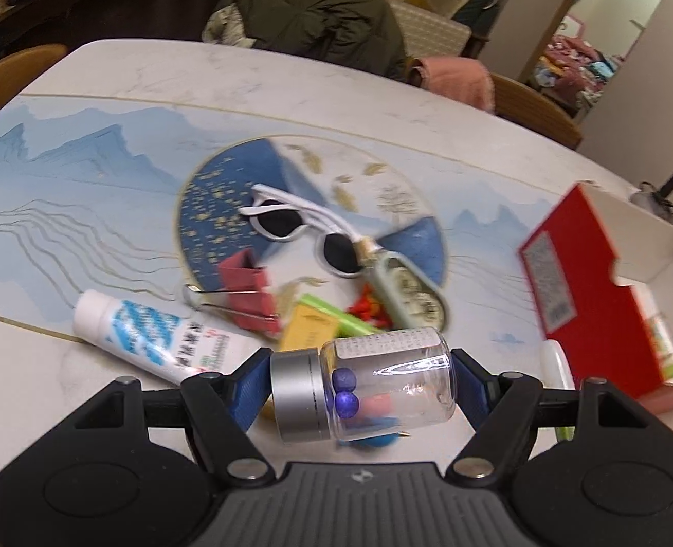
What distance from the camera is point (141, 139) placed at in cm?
34.6

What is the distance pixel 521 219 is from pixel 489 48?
1906 mm

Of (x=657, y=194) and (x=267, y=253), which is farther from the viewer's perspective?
(x=657, y=194)

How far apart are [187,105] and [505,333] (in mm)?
418

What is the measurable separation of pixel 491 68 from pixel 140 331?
231.6 cm

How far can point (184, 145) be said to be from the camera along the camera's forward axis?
355 mm

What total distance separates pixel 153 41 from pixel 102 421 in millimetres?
605

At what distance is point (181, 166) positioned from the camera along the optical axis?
1.107ft

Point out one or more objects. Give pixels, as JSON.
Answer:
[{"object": "clear jar", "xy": [387, 383]}]

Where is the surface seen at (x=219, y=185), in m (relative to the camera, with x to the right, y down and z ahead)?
(-0.108, -0.080, 0.336)

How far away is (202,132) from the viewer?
1.222 ft

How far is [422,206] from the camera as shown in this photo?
39.3 centimetres

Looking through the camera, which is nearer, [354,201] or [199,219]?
[199,219]

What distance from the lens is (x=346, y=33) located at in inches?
38.21

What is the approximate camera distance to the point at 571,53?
301.8cm

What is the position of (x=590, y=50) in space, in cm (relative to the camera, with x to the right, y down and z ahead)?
(285.2, -254.5, 311.7)

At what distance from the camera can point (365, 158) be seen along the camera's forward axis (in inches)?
16.34
